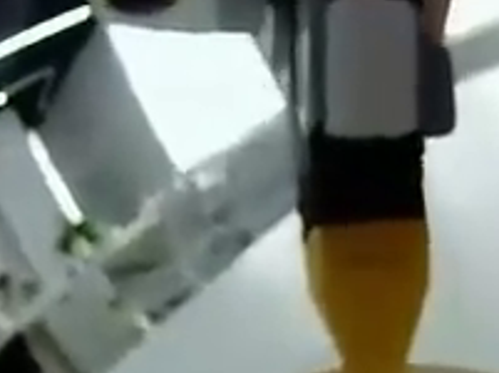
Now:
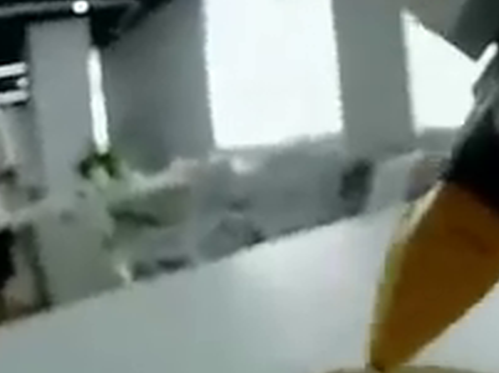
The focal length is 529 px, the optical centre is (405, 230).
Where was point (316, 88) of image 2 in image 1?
[247, 78]
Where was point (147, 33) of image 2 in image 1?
[71, 94]
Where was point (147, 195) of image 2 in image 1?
[131, 245]
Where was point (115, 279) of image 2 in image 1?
[136, 333]
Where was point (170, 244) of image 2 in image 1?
[172, 280]
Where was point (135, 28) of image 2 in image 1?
[58, 95]
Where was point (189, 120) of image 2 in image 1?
[143, 157]
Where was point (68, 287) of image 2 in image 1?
[95, 360]
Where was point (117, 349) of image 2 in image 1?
out of view
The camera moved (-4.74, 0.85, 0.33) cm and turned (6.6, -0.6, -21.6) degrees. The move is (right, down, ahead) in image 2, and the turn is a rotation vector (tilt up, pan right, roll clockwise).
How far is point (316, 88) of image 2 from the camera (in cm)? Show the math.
Match in image 1: (247, 78)
Lens distortion: too large to triangulate
Depth by eye ≈ 362.7 cm
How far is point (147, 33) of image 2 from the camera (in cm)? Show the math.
Match in image 1: (71, 94)
Lens distortion: too large to triangulate
Depth by eye ≈ 509.8 cm
